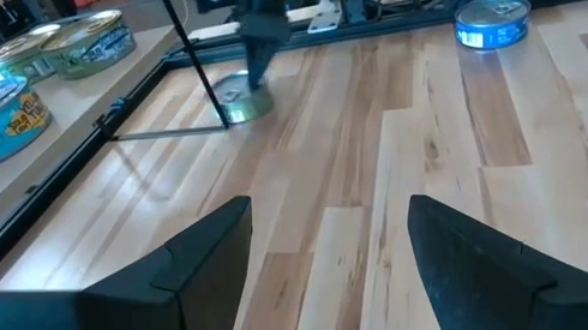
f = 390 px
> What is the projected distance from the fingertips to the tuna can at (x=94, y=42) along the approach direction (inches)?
That'd be 10.9 in.
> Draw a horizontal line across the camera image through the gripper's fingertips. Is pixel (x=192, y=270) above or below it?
Pixel (x=192, y=270) appears below the gripper's fingertips in the camera image.
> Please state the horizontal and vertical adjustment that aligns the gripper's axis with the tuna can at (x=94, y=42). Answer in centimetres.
Shift 20.4 cm left and 2.4 cm up.
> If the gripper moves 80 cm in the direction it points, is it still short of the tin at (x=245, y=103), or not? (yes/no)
No.
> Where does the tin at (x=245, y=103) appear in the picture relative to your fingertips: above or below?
The tin at (x=245, y=103) appears above the fingertips in the picture.
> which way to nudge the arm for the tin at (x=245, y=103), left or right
From what I can see, left.
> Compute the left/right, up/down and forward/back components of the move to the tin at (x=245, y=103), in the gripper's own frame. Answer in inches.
It's 3.3 in left, 2.6 in down and 16.0 in forward in the gripper's frame.
